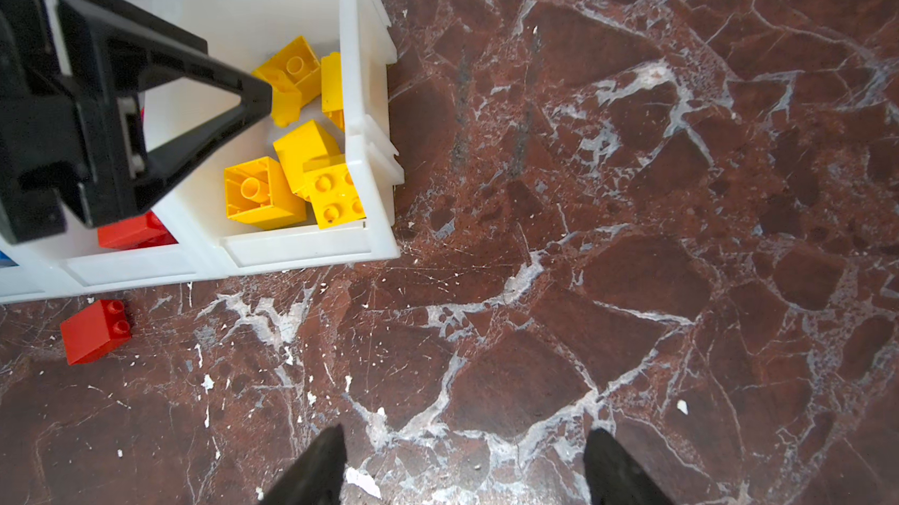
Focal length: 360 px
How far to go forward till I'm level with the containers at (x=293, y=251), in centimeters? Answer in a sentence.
The containers at (x=293, y=251) lies ahead of the gripper tips, along the gripper axis, by 13.6 cm.
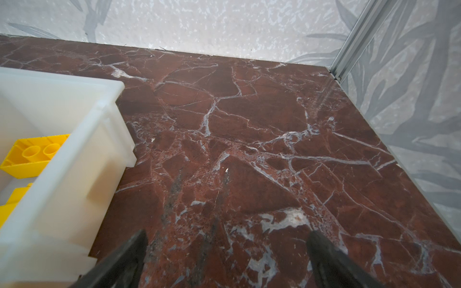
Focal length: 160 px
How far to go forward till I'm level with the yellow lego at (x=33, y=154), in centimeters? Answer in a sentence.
The yellow lego at (x=33, y=154) lies ahead of the gripper tips, along the gripper axis, by 7.5 cm.
